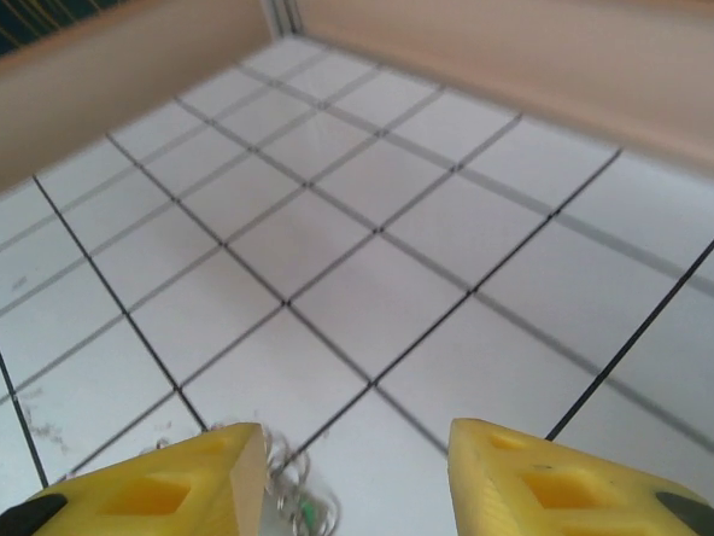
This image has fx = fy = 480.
- Please determine whether the coils at <284, 477> is closer to the camera than the spot at <626, 144>.
A: No
B: Yes
- B
- Compute the norm of the vector from the coils at <284, 477> to the spot at <243, 77>.
A: 21.0 in
B: 37.6 in
C: 67.6 in
D: 11.7 in
- A
- Measure the straight-line distance from the spot at <544, 489> to the spot at <502, 461>.
- 0.3 in.
